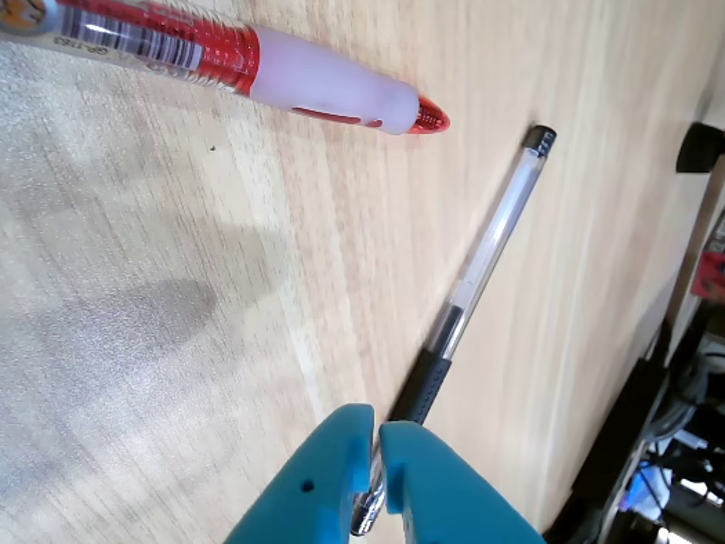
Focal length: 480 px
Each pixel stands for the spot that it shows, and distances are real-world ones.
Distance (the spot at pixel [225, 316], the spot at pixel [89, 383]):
4 centimeters
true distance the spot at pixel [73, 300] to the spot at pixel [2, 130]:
4 centimeters
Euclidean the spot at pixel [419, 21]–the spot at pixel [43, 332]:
13 centimeters
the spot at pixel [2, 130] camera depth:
8 centimeters
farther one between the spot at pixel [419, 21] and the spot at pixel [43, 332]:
The spot at pixel [419, 21]
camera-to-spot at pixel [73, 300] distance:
10 centimeters
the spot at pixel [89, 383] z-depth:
11 centimeters
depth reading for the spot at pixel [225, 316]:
13 centimeters
